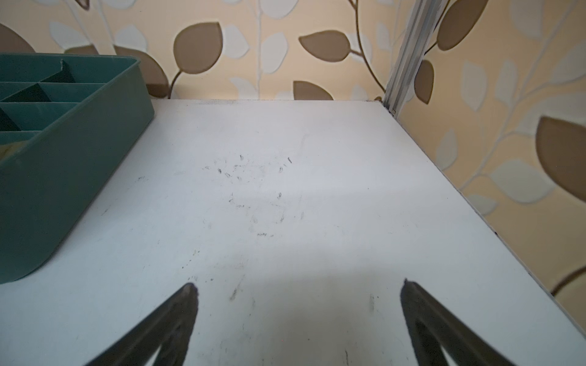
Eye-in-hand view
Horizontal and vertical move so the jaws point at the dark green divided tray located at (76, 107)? Left by 0.22 metres, up by 0.05 metres
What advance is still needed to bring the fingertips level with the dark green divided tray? 0.15 metres
